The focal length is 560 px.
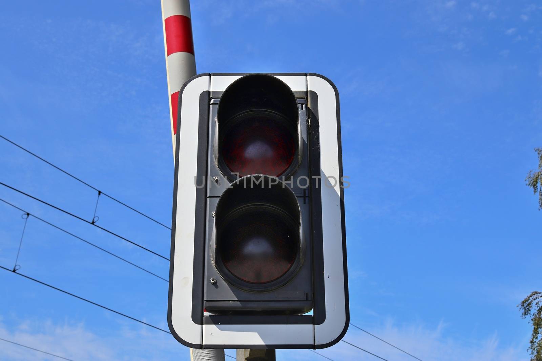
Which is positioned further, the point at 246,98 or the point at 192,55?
the point at 192,55

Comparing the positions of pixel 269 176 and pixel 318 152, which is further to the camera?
pixel 318 152

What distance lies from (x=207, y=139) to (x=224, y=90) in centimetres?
24

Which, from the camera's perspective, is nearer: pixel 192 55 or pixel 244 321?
pixel 244 321

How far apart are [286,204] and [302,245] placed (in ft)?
0.57

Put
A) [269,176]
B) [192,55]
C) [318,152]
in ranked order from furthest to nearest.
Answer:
[192,55] → [318,152] → [269,176]

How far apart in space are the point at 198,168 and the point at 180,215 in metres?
0.22

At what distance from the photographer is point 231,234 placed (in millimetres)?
2148

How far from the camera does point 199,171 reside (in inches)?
93.5

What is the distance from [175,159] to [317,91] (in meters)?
0.72

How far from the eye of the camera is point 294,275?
2066 mm

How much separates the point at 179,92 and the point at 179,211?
1.95 ft

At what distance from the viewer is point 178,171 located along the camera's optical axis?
2398mm

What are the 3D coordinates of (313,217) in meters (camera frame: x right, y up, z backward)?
(0.17, -0.15, -2.27)

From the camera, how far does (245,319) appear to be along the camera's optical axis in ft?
6.96

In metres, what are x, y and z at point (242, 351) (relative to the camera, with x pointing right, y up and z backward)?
(-0.12, -0.69, -2.27)

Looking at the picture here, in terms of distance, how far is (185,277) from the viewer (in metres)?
2.20

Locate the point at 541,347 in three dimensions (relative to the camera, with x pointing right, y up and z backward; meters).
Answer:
(6.34, -3.92, -13.20)

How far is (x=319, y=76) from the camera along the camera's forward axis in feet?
8.58

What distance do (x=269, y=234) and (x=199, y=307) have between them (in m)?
0.39

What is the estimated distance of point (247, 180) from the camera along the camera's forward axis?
2.04 meters

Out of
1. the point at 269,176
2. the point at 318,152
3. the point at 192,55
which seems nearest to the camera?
the point at 269,176

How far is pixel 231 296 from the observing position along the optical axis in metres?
2.09
